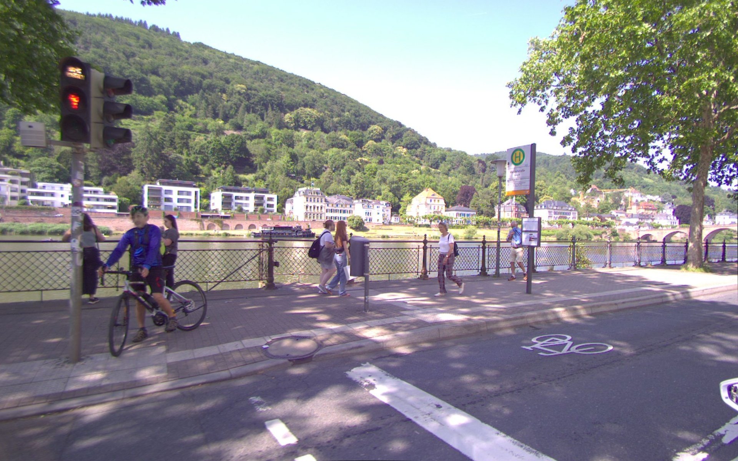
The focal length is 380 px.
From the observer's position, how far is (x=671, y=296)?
9593 millimetres

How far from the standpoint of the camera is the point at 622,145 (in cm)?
1700

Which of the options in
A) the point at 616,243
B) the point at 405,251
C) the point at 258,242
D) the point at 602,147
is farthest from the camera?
the point at 602,147

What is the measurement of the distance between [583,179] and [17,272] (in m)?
24.2

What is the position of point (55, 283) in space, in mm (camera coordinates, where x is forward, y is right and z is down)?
(7034, -5881, 899)

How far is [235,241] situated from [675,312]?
9.52m

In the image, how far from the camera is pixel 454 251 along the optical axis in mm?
8634

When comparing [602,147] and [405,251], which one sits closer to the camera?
[405,251]

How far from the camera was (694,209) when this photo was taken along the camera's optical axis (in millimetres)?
16014

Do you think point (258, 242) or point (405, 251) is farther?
point (405, 251)

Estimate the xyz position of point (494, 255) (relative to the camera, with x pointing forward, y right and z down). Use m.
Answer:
(12.42, 4.01, 0.70)

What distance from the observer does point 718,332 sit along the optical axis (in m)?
6.02

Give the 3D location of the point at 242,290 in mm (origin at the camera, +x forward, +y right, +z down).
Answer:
(8532, -2918, 1243)

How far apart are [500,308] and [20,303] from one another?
8.63m

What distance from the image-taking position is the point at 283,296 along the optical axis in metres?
8.21

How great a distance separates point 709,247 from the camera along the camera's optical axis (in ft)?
72.8

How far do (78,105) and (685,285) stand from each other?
13.6m

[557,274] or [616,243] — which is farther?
[616,243]

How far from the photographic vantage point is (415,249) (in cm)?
1122

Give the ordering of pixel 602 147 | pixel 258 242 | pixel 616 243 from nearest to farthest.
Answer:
pixel 258 242 < pixel 616 243 < pixel 602 147

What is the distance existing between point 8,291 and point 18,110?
4.04m

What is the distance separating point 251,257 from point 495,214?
7.68 m

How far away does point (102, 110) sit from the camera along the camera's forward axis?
4249 millimetres
